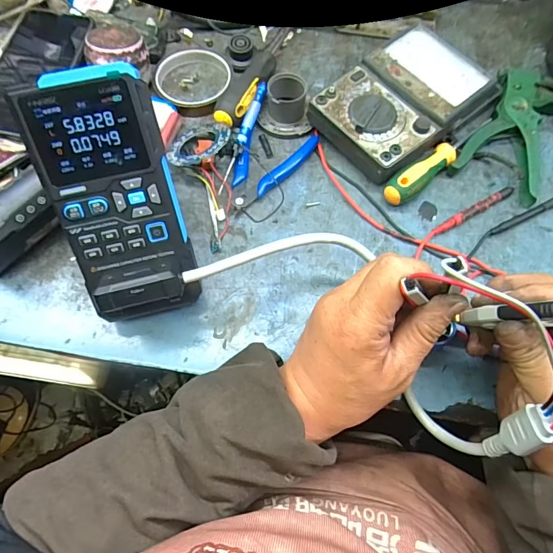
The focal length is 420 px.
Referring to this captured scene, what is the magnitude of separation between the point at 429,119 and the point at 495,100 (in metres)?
0.111

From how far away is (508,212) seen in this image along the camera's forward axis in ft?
1.349

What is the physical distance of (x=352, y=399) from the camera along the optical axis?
0.860ft

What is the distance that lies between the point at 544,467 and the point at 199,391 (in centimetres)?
24.4

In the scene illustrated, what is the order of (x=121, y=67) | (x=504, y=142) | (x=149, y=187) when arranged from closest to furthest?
1. (x=121, y=67)
2. (x=149, y=187)
3. (x=504, y=142)

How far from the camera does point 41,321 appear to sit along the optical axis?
364 millimetres

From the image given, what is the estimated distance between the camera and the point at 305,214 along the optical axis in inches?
16.15

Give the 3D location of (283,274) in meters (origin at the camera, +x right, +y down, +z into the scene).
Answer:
(0.006, -0.002, 0.384)

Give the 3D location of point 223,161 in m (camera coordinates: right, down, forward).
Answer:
(-0.054, -0.117, 0.421)

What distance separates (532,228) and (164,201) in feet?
1.126

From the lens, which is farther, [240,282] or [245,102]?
[245,102]

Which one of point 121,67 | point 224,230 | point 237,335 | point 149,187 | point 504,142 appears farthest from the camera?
point 504,142

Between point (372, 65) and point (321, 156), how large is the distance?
105mm

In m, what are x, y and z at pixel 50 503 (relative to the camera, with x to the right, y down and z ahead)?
(-0.146, 0.146, 0.269)

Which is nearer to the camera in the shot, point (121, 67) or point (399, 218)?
point (121, 67)

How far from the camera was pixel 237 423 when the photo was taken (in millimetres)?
273

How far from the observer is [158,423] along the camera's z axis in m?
0.298

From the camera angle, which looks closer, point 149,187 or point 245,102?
point 149,187

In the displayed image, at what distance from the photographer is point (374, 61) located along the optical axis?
42.6cm

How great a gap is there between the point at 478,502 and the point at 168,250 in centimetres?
34.4

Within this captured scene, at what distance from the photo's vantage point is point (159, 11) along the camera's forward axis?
0.523m

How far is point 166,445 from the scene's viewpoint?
0.279 m

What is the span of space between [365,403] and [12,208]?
0.321m
